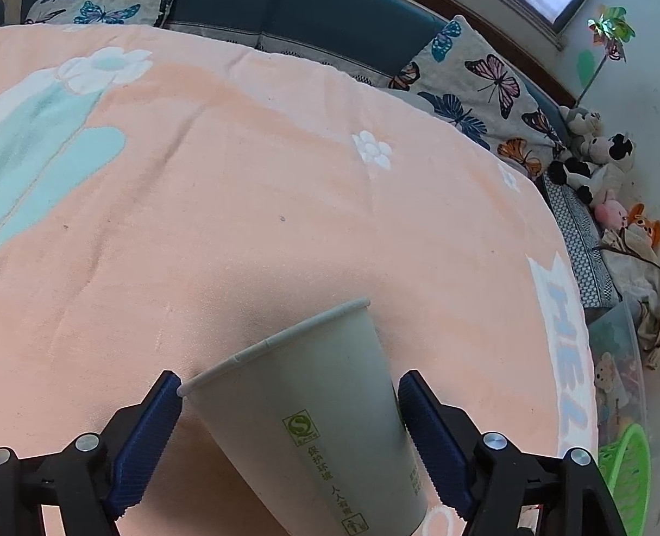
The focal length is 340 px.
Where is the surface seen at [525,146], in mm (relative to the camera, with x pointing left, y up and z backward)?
(-650, 401, -911)

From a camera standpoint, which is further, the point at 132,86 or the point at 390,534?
the point at 132,86

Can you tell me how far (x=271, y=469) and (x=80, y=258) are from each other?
0.133 m

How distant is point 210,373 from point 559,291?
0.356m

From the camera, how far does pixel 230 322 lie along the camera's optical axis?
0.148 m

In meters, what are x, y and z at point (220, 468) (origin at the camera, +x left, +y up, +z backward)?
(0.043, -0.083, -0.114)

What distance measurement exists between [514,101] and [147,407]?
114.7 cm

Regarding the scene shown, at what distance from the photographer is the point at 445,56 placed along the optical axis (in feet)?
2.609

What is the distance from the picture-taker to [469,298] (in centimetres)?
22.5

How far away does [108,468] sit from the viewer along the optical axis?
0.181 ft

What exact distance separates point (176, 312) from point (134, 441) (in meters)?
0.080

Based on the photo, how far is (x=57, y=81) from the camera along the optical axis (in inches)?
6.99

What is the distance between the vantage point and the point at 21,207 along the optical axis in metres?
0.126

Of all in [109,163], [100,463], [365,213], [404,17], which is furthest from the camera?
[404,17]

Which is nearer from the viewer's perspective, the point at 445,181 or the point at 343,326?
the point at 343,326

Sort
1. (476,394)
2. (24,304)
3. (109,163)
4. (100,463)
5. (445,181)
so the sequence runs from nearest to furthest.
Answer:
(100,463) → (24,304) → (109,163) → (476,394) → (445,181)

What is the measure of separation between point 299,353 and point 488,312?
0.191 metres

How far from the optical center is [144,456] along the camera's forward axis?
7.1cm

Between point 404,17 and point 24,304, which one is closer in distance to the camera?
point 24,304

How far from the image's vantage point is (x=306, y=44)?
2.828 ft

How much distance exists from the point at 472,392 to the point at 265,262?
0.487 ft

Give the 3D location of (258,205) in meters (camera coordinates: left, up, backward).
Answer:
(0.041, 0.037, -0.188)

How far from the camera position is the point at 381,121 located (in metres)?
0.300
